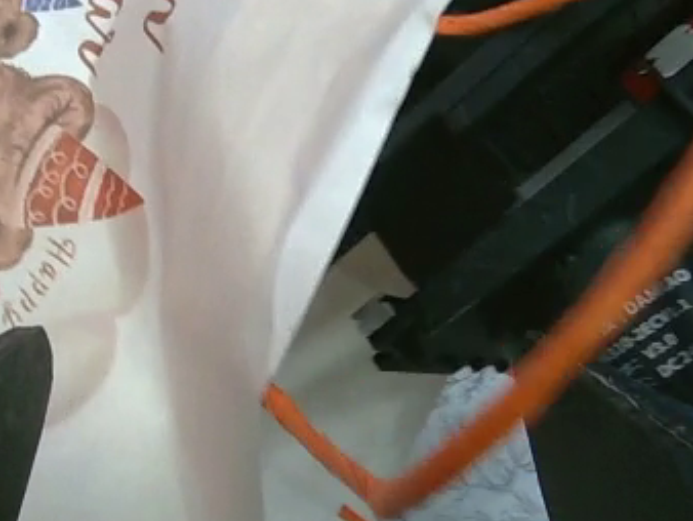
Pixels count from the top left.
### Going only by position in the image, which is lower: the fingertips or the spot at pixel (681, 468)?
the spot at pixel (681, 468)

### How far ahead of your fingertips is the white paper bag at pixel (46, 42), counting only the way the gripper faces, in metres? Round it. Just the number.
0.10

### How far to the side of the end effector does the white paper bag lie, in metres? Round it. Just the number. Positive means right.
-0.06

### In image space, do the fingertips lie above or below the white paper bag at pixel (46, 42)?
below

